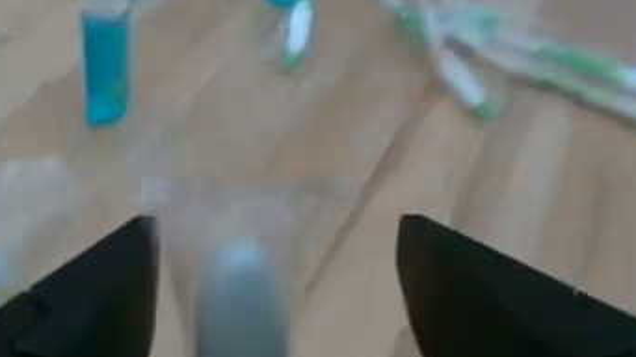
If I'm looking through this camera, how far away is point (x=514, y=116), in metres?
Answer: Approximately 0.420 m
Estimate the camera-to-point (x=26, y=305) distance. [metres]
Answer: Approximately 0.068 m
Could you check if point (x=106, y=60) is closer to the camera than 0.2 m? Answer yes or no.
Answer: No
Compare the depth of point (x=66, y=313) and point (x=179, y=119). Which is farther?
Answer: Point (x=179, y=119)
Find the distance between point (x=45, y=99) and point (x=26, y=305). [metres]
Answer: Approximately 0.309 m
